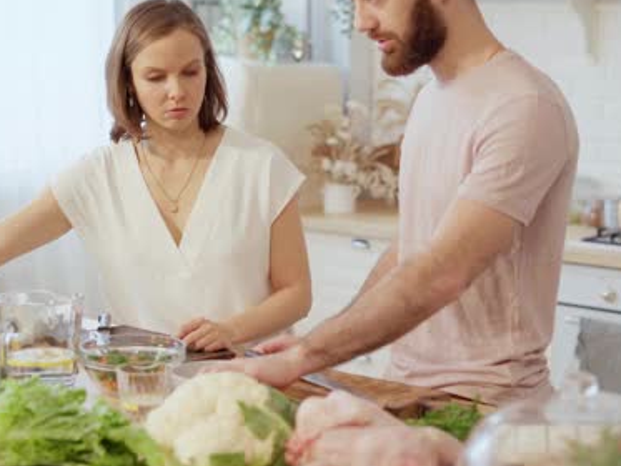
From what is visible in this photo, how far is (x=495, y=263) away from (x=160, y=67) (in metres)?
0.81

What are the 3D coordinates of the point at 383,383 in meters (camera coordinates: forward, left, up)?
(2.21, -0.12, -0.25)

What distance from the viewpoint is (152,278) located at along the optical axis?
2.85 m

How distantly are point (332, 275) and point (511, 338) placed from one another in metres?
2.20

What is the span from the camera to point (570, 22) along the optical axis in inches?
185

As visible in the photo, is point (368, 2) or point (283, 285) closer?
point (368, 2)

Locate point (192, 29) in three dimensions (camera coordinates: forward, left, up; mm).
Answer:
(2778, 243, 420)

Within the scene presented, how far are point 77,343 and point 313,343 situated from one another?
0.40m

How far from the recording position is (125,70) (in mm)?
2818

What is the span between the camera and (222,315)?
2.85m

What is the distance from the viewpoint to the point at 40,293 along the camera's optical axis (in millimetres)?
2206

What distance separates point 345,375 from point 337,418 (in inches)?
22.9

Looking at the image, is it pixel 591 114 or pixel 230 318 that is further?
pixel 591 114

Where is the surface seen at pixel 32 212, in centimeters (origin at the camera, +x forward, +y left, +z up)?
(287, 59, 4)

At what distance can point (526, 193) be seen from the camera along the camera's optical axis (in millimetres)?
2265

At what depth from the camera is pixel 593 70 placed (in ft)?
15.2

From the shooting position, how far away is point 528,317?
7.94ft

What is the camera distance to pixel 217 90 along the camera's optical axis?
9.43 ft

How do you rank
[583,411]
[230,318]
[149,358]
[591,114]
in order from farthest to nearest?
[591,114], [230,318], [149,358], [583,411]

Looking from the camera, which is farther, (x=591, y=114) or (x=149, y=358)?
(x=591, y=114)

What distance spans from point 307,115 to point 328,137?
14 cm

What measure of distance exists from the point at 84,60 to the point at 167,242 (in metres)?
2.26

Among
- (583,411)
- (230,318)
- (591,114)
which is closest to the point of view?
(583,411)
